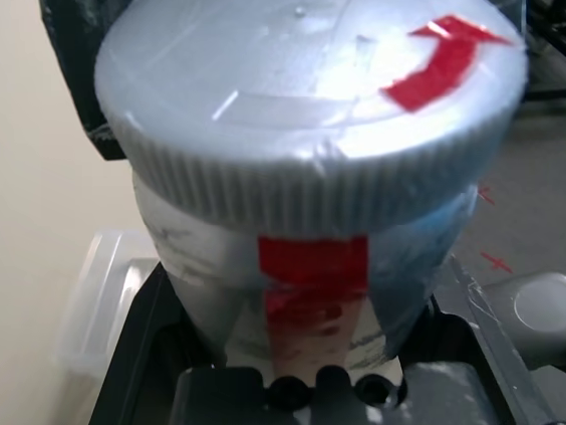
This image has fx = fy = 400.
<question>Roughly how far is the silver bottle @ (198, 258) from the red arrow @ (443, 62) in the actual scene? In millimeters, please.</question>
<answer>44</answer>
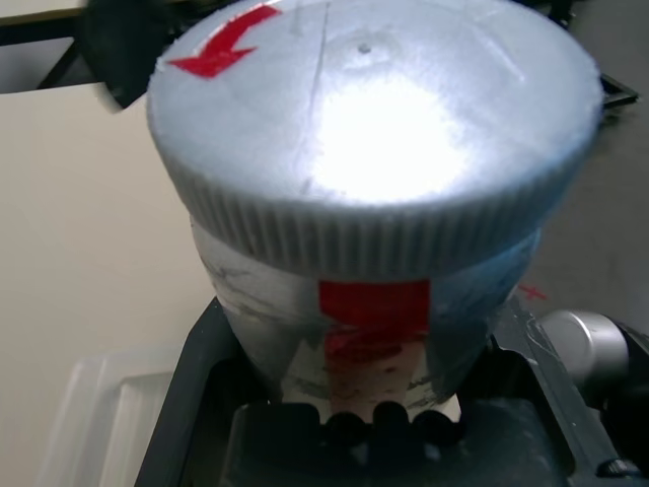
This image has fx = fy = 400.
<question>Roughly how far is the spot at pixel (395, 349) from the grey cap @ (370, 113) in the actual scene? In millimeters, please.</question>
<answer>37</answer>
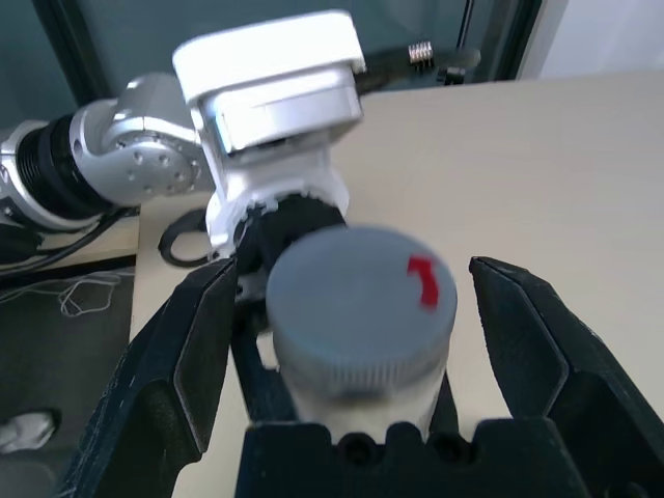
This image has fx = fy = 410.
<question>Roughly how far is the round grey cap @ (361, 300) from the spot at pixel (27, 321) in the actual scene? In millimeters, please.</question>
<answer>1310</answer>
